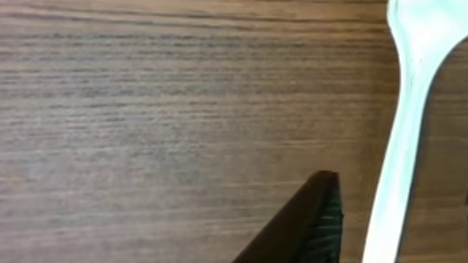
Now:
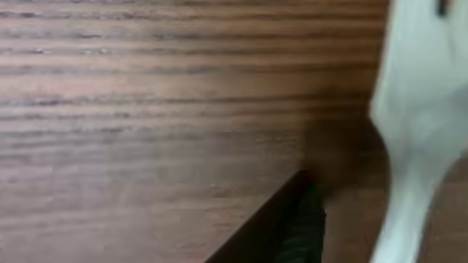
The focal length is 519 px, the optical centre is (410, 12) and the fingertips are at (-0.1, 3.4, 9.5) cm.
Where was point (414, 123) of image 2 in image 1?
[414, 34]
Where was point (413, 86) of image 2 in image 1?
[411, 5]
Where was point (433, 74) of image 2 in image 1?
out of view
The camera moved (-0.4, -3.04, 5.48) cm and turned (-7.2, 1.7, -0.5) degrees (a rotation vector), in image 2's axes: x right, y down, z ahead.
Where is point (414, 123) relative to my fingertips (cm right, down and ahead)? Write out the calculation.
In image 1: (414, 34)
Lens distortion: small
Corrected for the turn = (414, 34) rotated by (7.2, -1.7, 0.5) degrees = (399, -31)
Shift in y = -31 - 123 = -154 px
Pixels from centre = -31 - 12 = -43 px
Depth = (focal length × move down - pixels from centre × move ahead) / shift = (519 × (-3.04) - (-43) × 5.48) / (-154) = (-1577.76 - (-235.64)) / (-154) = -1342.12 / (-154) = 8.7 cm
Right of the camera = (x - centre x) × depth / focal length = (414 - 410) × 8.7 / 519 = 0.1 cm
Down from the camera = (y - centre y) × depth / focal length = (123 - 12) × 8.7 / 519 = 1.9 cm
Offset = (right, down, depth) - fingertips = (0.1, 1.9, 8.7) - (-0.1, 3.4, 9.5) = (0.2, -1.5, -0.8) cm
Would closing now pinch that exact spot? maybe
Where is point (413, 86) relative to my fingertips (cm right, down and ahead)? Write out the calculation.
In image 1: (411, 5)
Lens distortion: small
Corrected for the turn = (411, 5) rotated by (7.2, -1.7, 0.5) degrees = (396, -61)
Shift in y = -61 - 86 = -147 px
Pixels from centre = -61 - 12 = -73 px
Depth = (focal length × move down - pixels from centre × move ahead) / shift = (519 × (-3.04) - (-73) × 5.48) / (-147) = (-1577.76 - (-400.04)) / (-147) = -1177.72 / (-147) = 8.0 cm
Right of the camera = (x - centre x) × depth / focal length = (413 - 410) × 8.0 / 519 = 0.0 cm
Down from the camera = (y - centre y) × depth / focal length = (86 - 12) × 8.0 / 519 = 1.1 cm
Offset = (right, down, depth) - fingertips = (0.0, 1.1, 8.0) - (-0.1, 3.4, 9.5) = (0.1, -2.3, -1.5) cm
Would closing now pinch that exact spot? no
